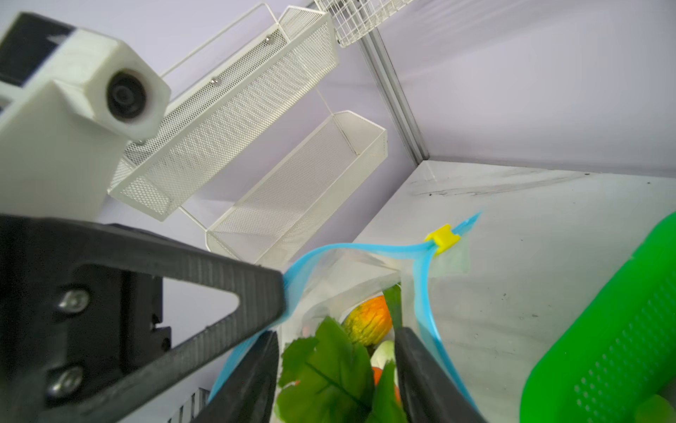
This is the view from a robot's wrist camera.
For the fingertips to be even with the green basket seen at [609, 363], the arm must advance 1.5 in.
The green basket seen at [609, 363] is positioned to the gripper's right.
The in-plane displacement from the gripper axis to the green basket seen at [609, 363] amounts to 7.6 in right and 3.1 in down.
